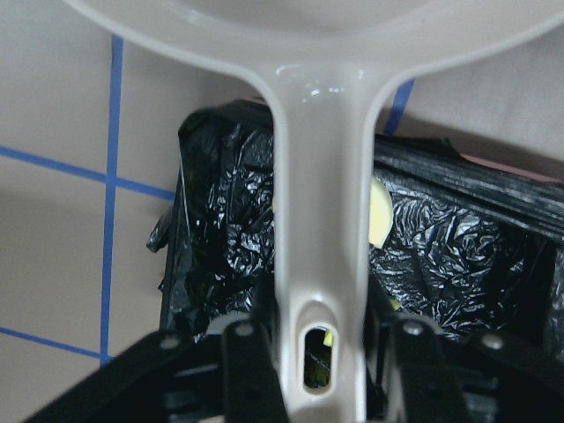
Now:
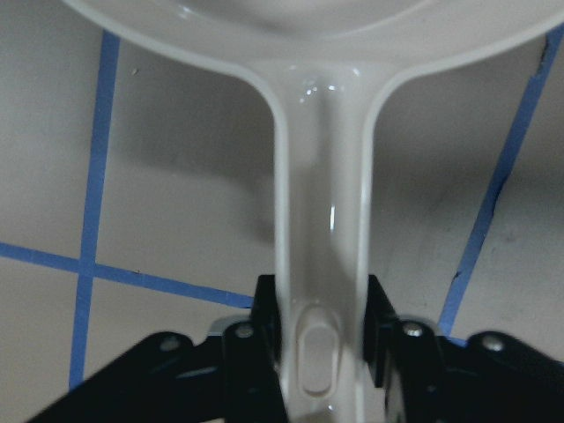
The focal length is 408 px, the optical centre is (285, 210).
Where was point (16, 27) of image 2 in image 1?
out of view
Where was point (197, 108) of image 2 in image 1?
out of view
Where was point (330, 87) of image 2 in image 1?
moved
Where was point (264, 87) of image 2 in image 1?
moved
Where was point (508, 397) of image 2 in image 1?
on the gripper
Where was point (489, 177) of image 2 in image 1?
out of view
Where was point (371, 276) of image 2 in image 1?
on the gripper
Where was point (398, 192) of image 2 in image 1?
out of view
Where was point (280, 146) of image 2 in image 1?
moved
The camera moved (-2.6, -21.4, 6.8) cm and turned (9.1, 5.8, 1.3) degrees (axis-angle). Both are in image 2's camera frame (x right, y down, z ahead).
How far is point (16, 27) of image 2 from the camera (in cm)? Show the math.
In image 1: out of view, so can't triangulate
Depth by eye ≈ 23.7 cm
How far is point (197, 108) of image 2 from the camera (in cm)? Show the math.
In image 1: out of view, so can't triangulate
Depth by eye ≈ 24.5 cm
